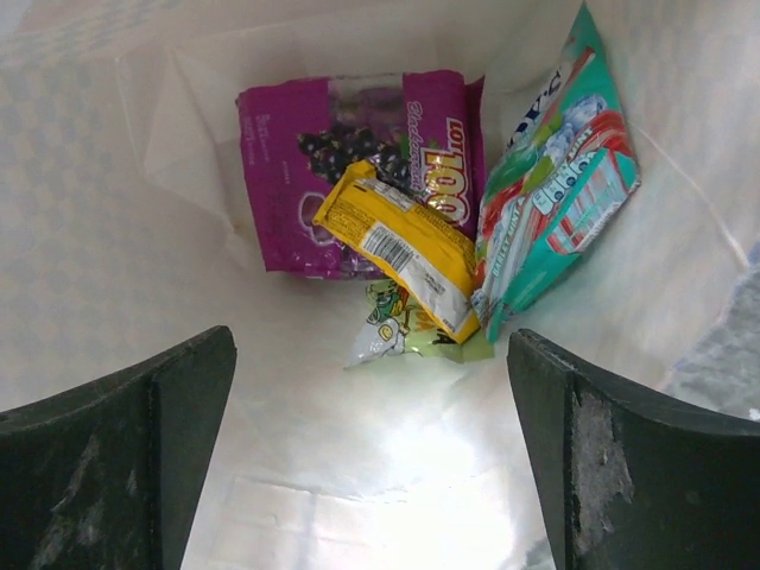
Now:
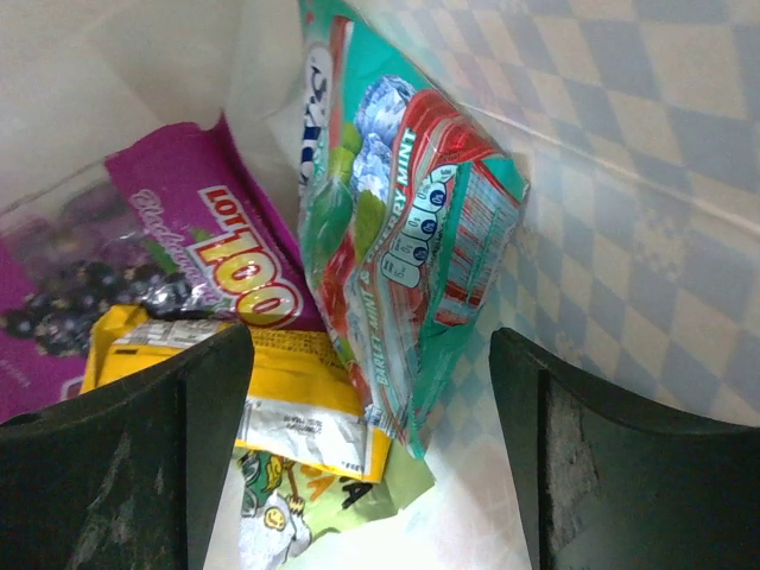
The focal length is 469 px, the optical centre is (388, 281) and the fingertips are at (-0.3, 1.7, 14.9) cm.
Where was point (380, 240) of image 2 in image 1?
[540, 184]
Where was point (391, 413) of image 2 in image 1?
[488, 300]
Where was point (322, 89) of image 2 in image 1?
[555, 88]
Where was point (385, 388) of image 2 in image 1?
[494, 279]
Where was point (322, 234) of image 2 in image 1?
[507, 174]
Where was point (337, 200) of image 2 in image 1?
[527, 156]
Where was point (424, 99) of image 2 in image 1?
[609, 114]
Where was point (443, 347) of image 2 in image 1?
[543, 263]
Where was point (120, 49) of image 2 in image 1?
[443, 13]
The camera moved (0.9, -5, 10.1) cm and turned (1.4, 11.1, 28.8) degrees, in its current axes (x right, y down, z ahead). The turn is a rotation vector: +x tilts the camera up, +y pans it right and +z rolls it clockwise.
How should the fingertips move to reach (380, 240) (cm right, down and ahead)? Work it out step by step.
Same point in image 1: (540, 184)
Lens distortion: small
Without the rotation = (540, 184) rotated by (-1.4, -11.1, -28.8) degrees = (388, 161)
Shift in y = 161 - 240 = -79 px
Pixels from centre = 161 - 281 = -120 px
Depth = (focal length · move down - pixels from centre · move ahead) / shift = (469 · (-5) - (-120) · 10.1) / (-79) = (-2345 - (-1212)) / (-79) = -1133 / (-79) = 14.3 cm
Right of the camera = (x - centre x) · depth / focal length = (380 - 388) · 14.3 / 469 = -0.2 cm
Down from the camera = (y - centre y) · depth / focal length = (240 - 281) · 14.3 / 469 = -1.3 cm
From the fingertips = (right, down, depth) - fingertips = (-0.2, -1.3, 14.3) - (-0.3, 1.7, 14.9) = (0.1, -3.0, -0.6) cm
Would the fingertips close on that exact spot? no
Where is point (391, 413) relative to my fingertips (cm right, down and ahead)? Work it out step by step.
Same point in image 1: (488, 300)
Lens distortion: small
Without the rotation = (488, 300) rotated by (-1.4, -11.1, -28.8) degrees = (399, 283)
Shift in y = 283 - 413 = -130 px
Pixels from centre = 283 - 281 = 2 px
Depth = (focal length · move down - pixels from centre · move ahead) / shift = (469 · (-5) - 2 · 10.1) / (-130) = (-2345 - 20.2) / (-130) = -2365.2 / (-130) = 18.2 cm
Right of the camera = (x - centre x) · depth / focal length = (391 - 388) · 18.2 / 469 = 0.1 cm
Down from the camera = (y - centre y) · depth / focal length = (413 - 281) · 18.2 / 469 = 5.1 cm
From the fingertips = (right, down, depth) - fingertips = (0.1, 5.1, 18.2) - (-0.3, 1.7, 14.9) = (0.4, 3.4, 3.3) cm
Would the fingertips close on that exact spot? no
